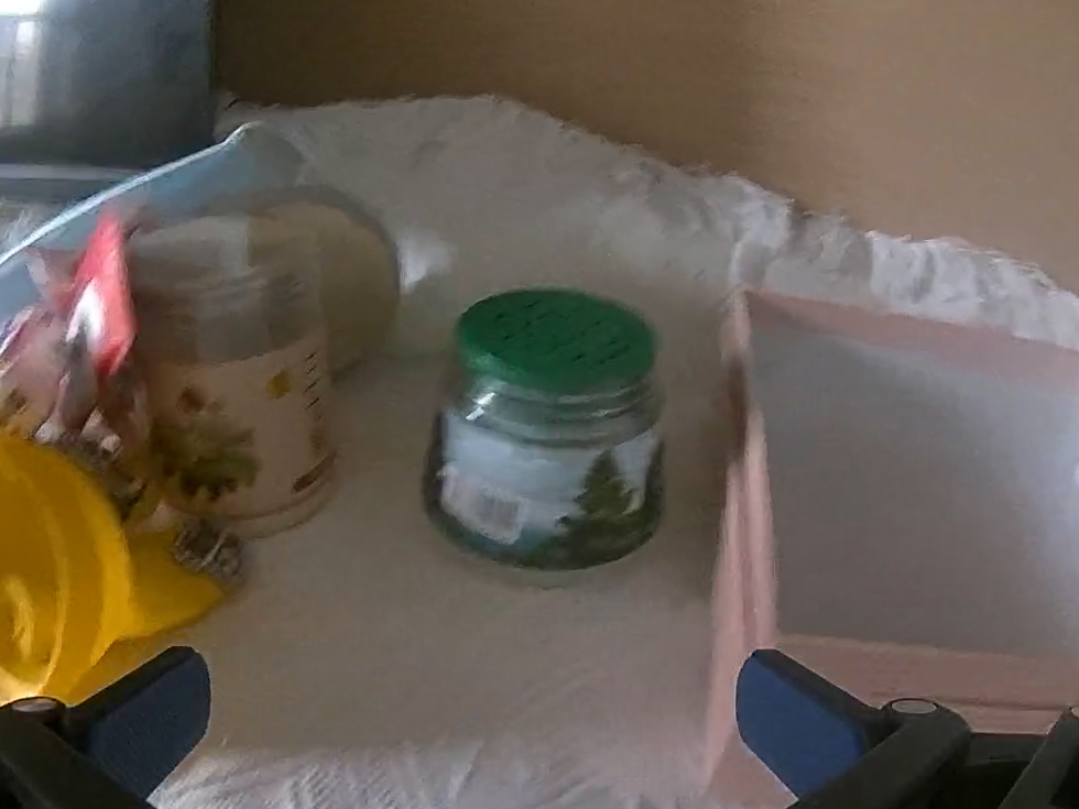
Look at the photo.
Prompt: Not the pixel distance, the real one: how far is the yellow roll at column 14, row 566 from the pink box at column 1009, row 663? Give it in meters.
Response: 0.285 m

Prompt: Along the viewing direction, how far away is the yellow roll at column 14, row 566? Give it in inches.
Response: 9.3 in

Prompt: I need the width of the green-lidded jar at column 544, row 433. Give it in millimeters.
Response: 71 mm

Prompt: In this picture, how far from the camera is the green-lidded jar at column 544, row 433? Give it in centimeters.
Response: 24.0 cm

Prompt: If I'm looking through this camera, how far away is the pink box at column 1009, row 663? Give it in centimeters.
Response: 15.9 cm

